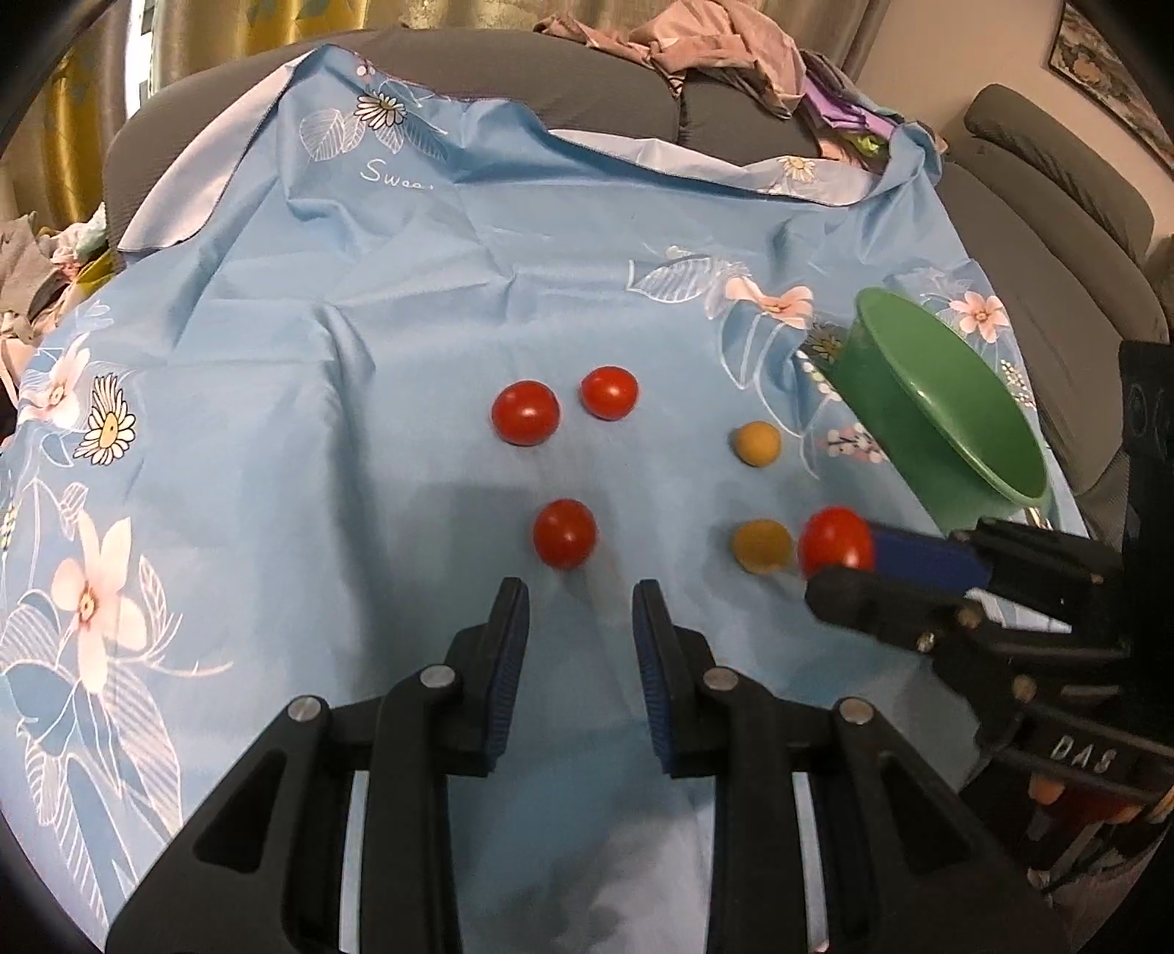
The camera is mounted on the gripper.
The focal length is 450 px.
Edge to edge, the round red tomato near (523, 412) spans 3.2cm.
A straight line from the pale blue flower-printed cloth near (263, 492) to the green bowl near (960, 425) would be 50.8cm long.
